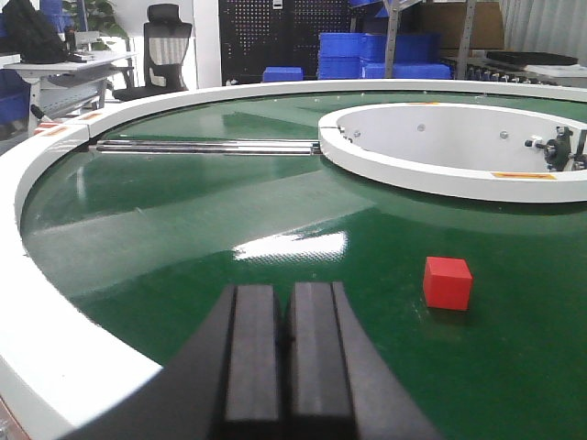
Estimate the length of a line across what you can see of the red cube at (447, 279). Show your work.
True size ≈ 4.9 cm
Endpoints: (445, 309), (450, 257)
Size in pixels = √((450 − 445)² + (309 − 257)²) = 52 px
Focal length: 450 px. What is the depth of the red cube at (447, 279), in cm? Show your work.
Distance from the camera = focal length × true size ÷ size in pixels = 450 × 4.9 ÷ 52 = 42.4 cm
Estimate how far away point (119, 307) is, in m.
0.416
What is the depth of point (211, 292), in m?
0.438
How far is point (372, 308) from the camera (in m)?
0.416
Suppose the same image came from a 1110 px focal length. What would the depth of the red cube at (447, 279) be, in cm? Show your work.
Distance from the camera = focal length × true size ÷ size in pixels = 1110 × 4.9 ÷ 52 = 104.6 cm
